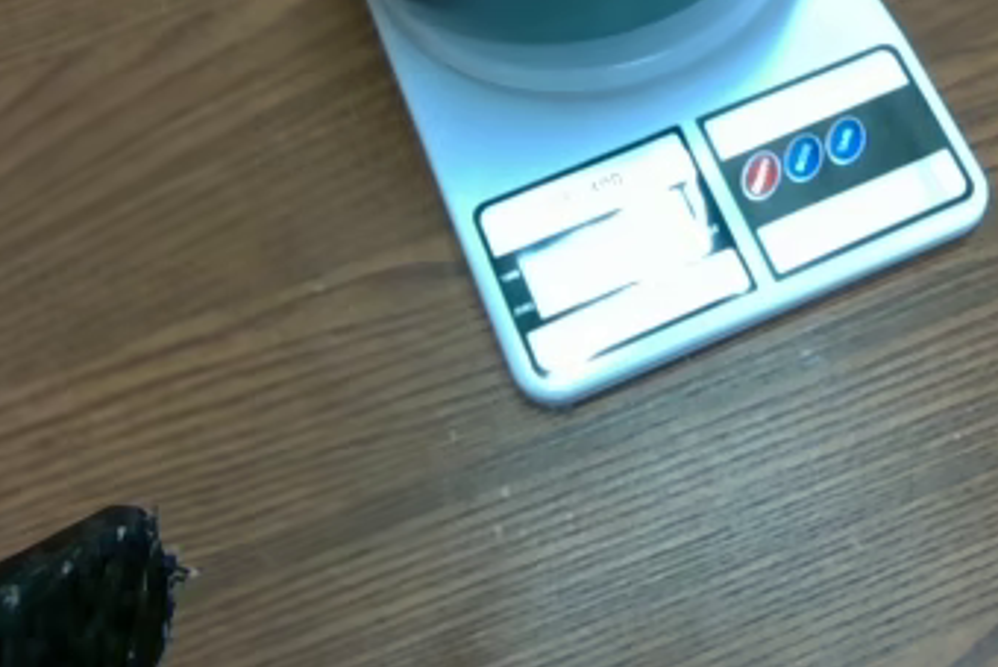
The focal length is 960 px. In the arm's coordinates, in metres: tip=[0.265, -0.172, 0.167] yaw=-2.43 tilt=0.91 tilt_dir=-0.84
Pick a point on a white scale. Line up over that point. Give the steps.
White scale: pixel (700, 166)
Where the gripper would land: (649, 648)
Gap right in the picture ≈ 0.016 m
Gap up in the picture ≈ 0.133 m
Picture right, in the arm's axes = (cos(yaw), sin(yaw)) = (cos(-2.43), sin(-2.43)) = (-0.757, -0.653)
Picture up, in the arm's axes = (-sin(yaw), cos(yaw)) = (0.653, -0.757)
Move = gap right * picture right + gap up * picture up = 0.016 * (-0.757, -0.653) + 0.133 * (0.653, -0.757) = (0.075, -0.111) m
New position = tip + move = (0.265, -0.172) + (0.075, -0.111) = (0.340, -0.283) m
Length of the move = sqrt(0.075^2 + (-0.111)^2) = 0.134 m
Already lined up (within 0.02 m)? 0.134 >= 0.02, so no
